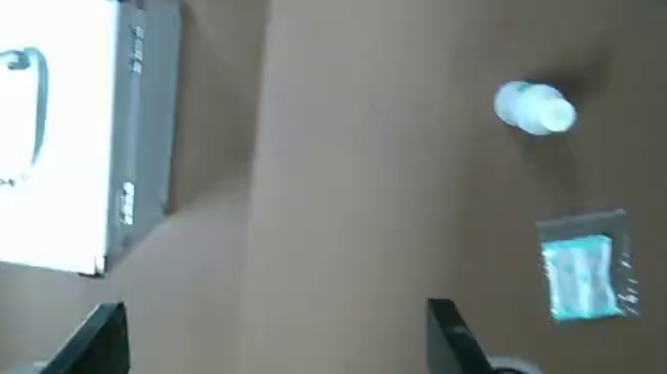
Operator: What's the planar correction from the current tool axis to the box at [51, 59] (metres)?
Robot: It's 0.192 metres to the left and 0.079 metres up in the gripper's frame.
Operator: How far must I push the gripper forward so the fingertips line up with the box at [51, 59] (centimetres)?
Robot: Something like 24.8 centimetres.
